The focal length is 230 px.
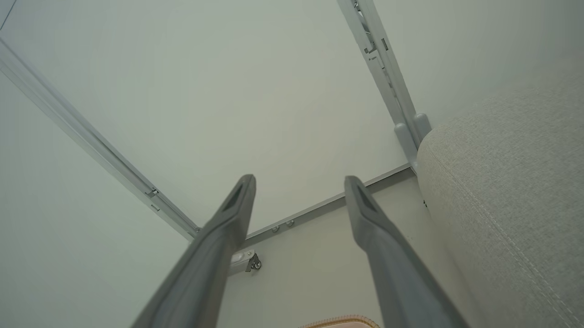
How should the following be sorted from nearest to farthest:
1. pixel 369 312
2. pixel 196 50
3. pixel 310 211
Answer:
pixel 369 312 < pixel 196 50 < pixel 310 211

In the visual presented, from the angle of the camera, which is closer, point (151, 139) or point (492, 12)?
point (492, 12)

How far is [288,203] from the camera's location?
0.946 metres

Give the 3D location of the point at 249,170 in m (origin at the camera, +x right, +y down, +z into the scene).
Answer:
(-0.163, 0.028, 0.883)

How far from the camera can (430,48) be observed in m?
0.631

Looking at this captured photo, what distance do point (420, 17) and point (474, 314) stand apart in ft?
2.397

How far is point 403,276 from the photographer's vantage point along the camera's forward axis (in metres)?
0.065

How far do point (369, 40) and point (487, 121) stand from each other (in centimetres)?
42.8

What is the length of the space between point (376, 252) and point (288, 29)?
70.9 centimetres

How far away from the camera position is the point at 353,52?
2.165 ft

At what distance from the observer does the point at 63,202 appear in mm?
627

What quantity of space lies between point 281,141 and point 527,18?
2.604 feet

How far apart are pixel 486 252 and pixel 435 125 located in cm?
58.3

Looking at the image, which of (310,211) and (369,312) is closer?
(369,312)

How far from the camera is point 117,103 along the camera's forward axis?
0.794 metres

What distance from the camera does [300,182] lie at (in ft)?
2.922

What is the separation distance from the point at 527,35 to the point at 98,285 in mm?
1404

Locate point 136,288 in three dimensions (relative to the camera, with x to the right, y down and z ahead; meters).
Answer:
(-0.491, 0.399, 0.689)

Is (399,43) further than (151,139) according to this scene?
No

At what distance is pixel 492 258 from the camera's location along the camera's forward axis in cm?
24.6

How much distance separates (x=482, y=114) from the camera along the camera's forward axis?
0.370 metres

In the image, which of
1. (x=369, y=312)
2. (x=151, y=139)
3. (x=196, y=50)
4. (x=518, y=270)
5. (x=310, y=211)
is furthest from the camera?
(x=310, y=211)

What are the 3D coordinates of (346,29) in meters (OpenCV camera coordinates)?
(0.158, -0.385, 0.635)
